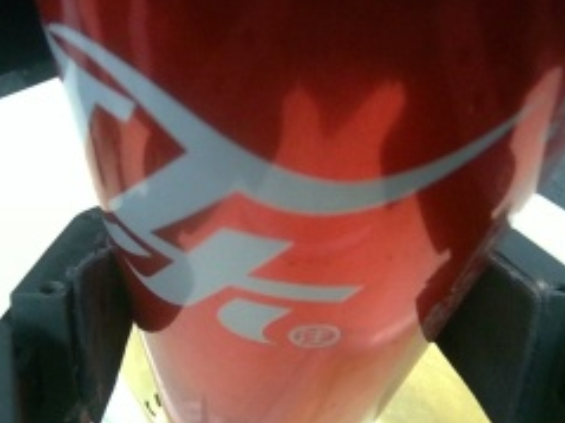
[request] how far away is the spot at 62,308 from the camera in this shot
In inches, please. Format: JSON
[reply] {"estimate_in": 2.6}
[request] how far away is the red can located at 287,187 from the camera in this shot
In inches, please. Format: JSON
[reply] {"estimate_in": 1.8}
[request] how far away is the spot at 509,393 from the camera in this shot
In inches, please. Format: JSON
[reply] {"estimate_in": 3.1}
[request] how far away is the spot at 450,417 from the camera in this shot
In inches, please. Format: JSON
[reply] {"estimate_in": 11.4}
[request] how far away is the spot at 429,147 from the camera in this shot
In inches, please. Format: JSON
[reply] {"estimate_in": 1.7}
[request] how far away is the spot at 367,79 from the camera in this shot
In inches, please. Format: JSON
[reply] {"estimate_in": 1.5}
